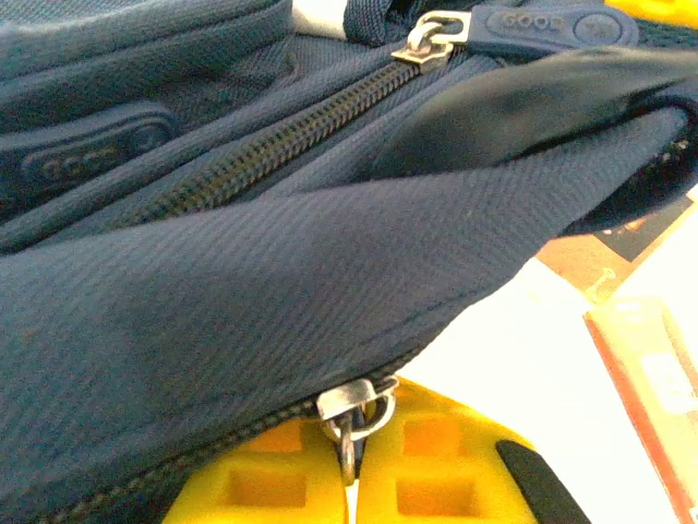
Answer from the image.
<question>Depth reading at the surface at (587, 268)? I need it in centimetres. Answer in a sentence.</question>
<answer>It's about 27.1 cm away.</answer>
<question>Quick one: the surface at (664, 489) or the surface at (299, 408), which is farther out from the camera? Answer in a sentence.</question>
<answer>The more distant is the surface at (664, 489).</answer>
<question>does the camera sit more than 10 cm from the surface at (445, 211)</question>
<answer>No</answer>
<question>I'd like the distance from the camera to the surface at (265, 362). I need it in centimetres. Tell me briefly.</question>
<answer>5.7 cm.</answer>
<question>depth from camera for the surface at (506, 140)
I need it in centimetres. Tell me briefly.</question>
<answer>Looks like 6.9 cm.</answer>
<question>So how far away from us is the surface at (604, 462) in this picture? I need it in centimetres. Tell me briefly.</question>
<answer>Maybe 24.0 cm.</answer>
